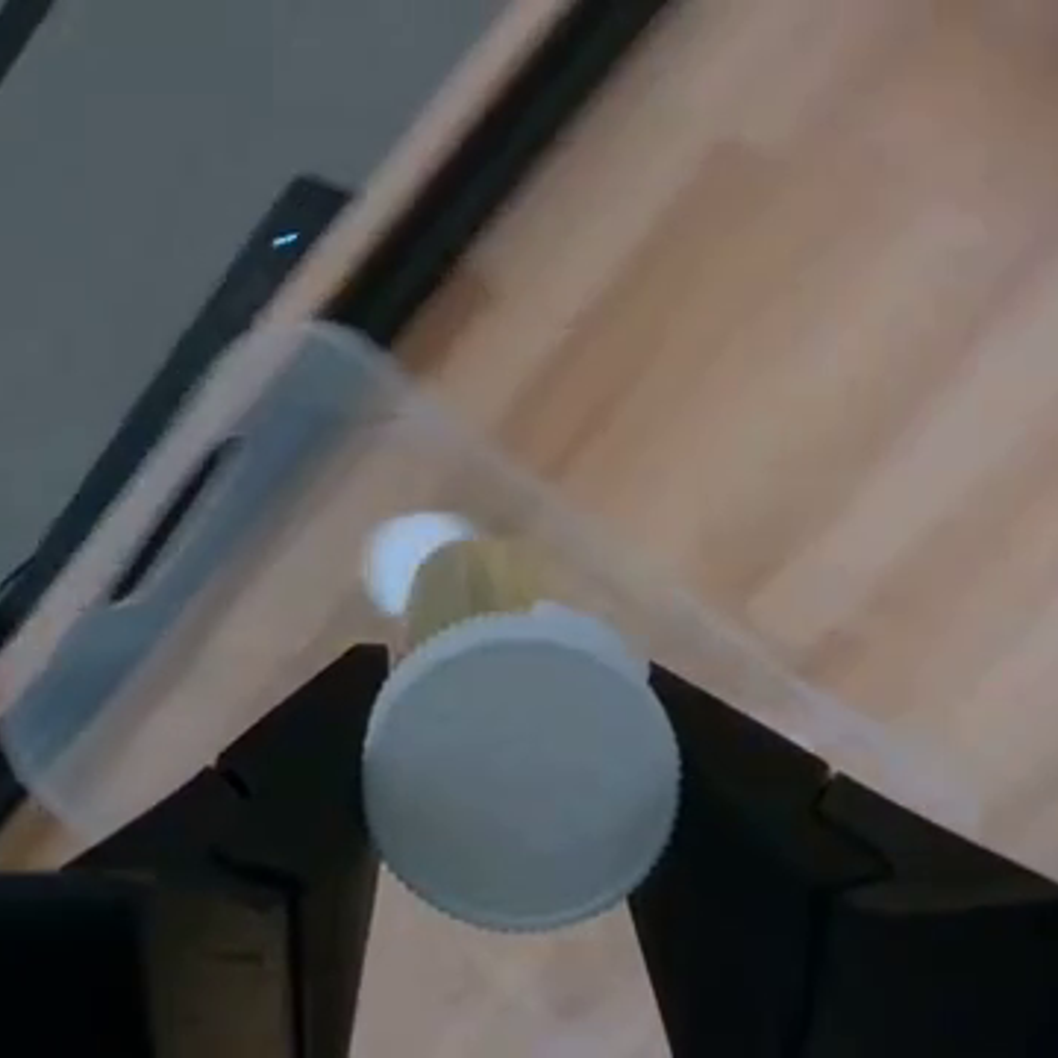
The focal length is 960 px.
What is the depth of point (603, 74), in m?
0.27
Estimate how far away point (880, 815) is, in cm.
6.8
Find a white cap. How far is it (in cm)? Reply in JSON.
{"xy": [521, 765], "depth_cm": 8.2}
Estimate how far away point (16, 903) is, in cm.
3.5
